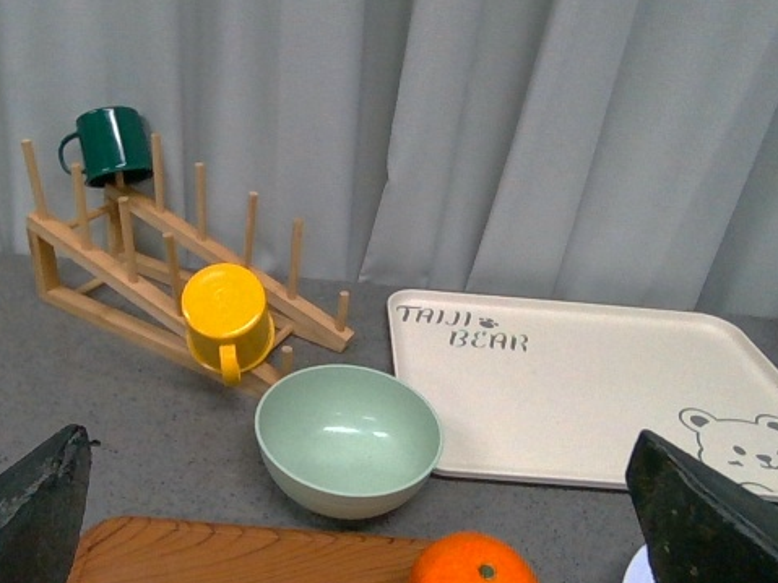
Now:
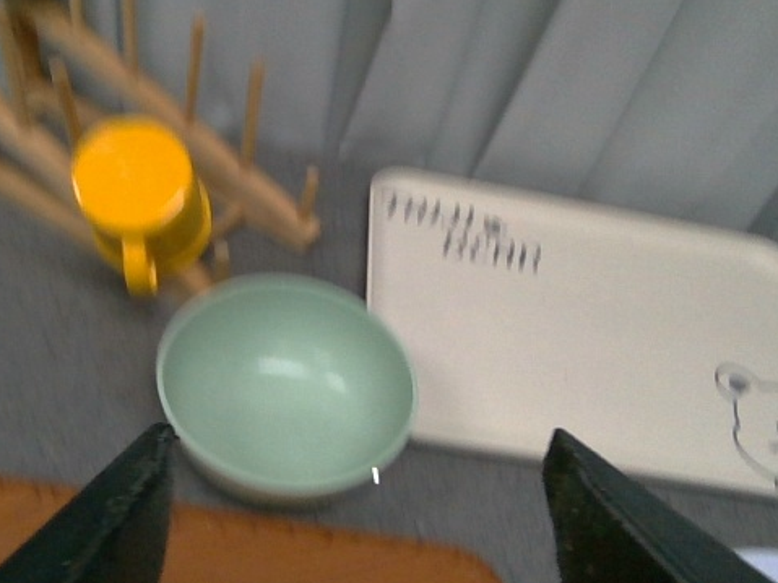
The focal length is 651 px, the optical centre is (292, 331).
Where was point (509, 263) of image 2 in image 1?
[503, 348]
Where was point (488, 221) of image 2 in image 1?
[482, 321]
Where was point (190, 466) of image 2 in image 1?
[285, 497]
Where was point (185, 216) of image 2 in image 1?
[260, 327]
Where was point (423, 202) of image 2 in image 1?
[430, 311]
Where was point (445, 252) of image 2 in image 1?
[452, 345]
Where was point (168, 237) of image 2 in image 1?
[248, 344]
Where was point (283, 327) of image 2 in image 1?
[337, 401]
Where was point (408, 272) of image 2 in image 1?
[425, 362]
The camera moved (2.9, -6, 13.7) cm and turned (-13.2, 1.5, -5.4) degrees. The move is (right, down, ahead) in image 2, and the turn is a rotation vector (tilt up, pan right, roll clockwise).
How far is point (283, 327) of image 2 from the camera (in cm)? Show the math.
Match in image 1: (337, 401)
Lens distortion: small
Corrected for the turn = (337, 401) rotated by (13.2, -1.5, 5.4) degrees = (320, 254)
Parallax in y = 254 − 327 = -73 px
Pixels from centre = 254 − 331 = -77 px
Depth = (focal length × move down − pixels from centre × move ahead) / parallax = (651 × (-6) − (-77) × 13.7) / (-73) = (-3906 − (-1054.9)) / (-73) = -2851.1 / (-73) = 39.1 cm
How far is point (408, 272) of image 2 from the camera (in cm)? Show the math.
Match in image 1: (425, 362)
Lens distortion: small
Corrected for the turn = (425, 362) rotated by (13.2, -1.5, 5.4) degrees = (413, 223)
Parallax in y = 223 − 272 = -49 px
Pixels from centre = 223 − 331 = -108 px
Depth = (focal length × move down − pixels from centre × move ahead) / parallax = (651 × (-6) − (-108) × 13.7) / (-49) = (-3906 − (-1479.6)) / (-49) = -2426.4 / (-49) = 49.5 cm
